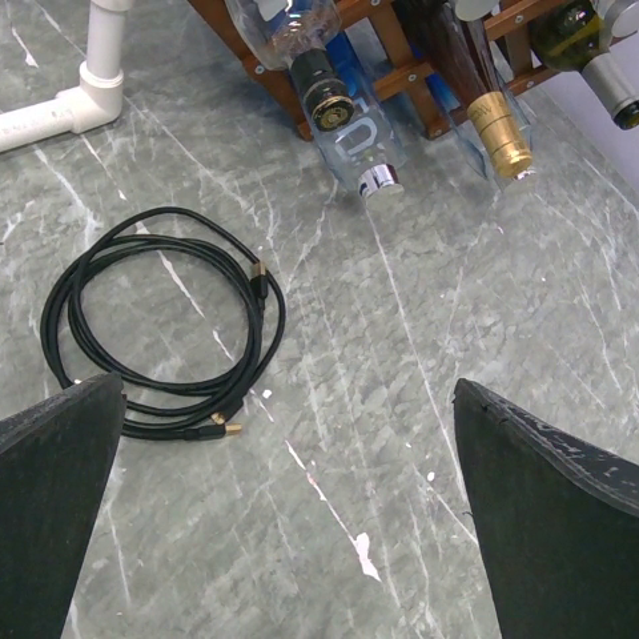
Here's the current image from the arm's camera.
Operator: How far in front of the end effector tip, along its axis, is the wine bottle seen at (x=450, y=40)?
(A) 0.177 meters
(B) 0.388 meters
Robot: (B) 0.388 meters
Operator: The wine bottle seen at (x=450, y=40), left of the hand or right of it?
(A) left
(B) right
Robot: (B) right
